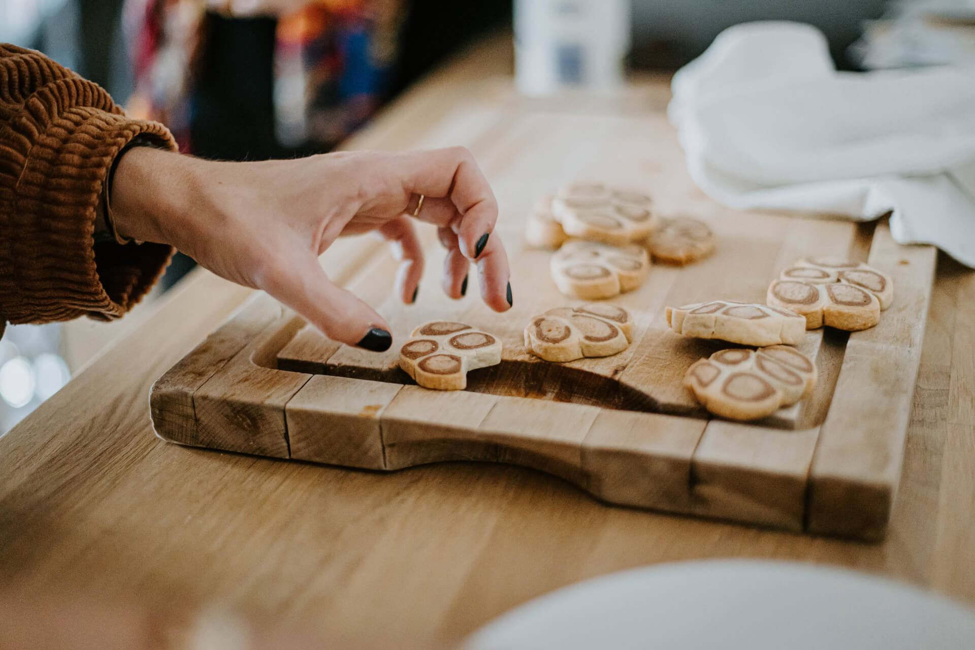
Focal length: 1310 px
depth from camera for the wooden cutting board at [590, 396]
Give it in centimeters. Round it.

57 centimeters.

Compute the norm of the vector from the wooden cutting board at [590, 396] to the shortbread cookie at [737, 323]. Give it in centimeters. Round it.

7 centimeters.

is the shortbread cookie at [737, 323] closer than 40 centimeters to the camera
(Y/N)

N.

